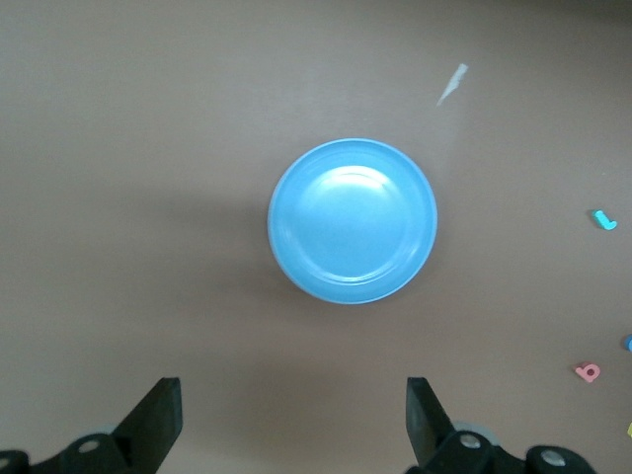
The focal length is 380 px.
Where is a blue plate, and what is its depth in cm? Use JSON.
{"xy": [352, 214], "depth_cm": 46.8}
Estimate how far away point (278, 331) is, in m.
0.496
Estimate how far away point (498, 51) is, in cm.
44.1
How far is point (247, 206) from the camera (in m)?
0.464
